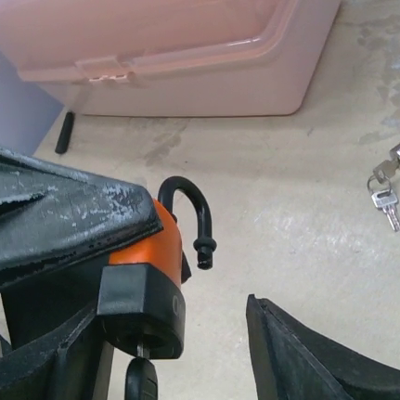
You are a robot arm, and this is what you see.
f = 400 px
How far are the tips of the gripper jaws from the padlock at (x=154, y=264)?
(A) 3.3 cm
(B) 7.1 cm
A
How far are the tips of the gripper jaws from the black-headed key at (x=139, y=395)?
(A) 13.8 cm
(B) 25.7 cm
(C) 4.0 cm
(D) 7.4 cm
C
